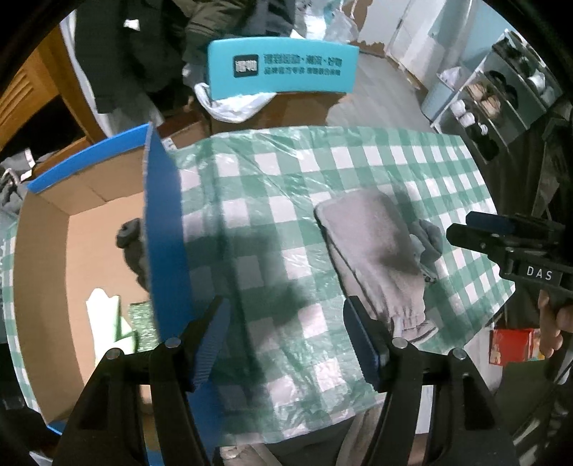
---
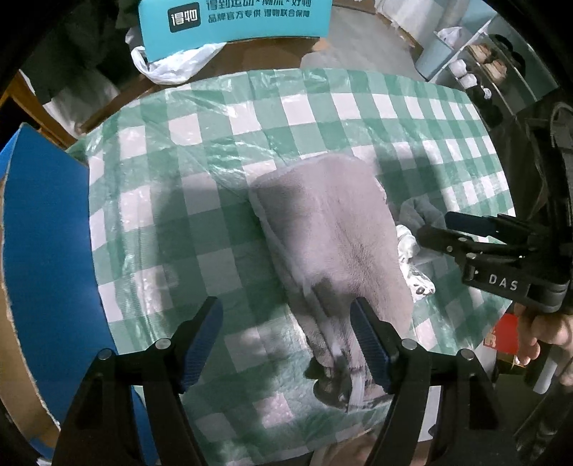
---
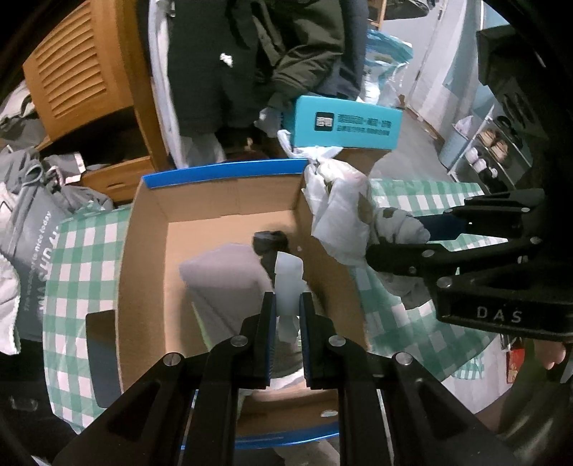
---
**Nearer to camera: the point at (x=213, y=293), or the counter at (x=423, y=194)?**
point at (x=213, y=293)

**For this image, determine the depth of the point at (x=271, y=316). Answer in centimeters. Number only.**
10

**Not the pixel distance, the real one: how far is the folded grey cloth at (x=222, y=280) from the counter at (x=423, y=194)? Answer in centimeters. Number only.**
45

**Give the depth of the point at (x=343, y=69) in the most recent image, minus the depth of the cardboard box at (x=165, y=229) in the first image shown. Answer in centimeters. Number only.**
25

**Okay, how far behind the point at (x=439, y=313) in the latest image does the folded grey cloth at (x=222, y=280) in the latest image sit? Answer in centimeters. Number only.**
19

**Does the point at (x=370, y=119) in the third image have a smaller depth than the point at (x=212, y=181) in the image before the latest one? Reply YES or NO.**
NO.

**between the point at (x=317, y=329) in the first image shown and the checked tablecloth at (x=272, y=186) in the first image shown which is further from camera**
checked tablecloth at (x=272, y=186) in the first image shown

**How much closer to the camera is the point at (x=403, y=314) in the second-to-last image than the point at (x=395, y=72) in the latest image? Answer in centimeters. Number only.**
28

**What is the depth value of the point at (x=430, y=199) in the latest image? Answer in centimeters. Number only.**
42

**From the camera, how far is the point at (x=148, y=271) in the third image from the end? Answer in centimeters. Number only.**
12

